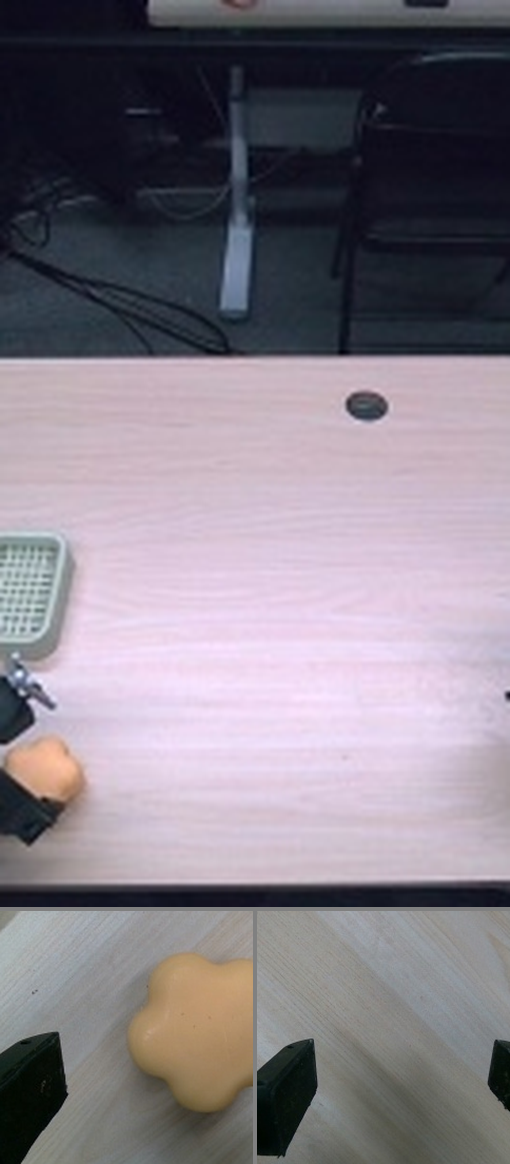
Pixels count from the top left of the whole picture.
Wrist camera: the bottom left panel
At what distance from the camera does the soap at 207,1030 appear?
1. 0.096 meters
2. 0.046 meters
1.
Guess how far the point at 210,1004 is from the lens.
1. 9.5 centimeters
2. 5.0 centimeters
1.
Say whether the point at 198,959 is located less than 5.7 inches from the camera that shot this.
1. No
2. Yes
2.
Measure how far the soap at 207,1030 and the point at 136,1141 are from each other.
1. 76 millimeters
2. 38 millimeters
1.
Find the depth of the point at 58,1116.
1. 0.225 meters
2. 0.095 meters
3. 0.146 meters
3.
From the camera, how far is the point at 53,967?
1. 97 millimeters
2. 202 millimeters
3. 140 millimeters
3.
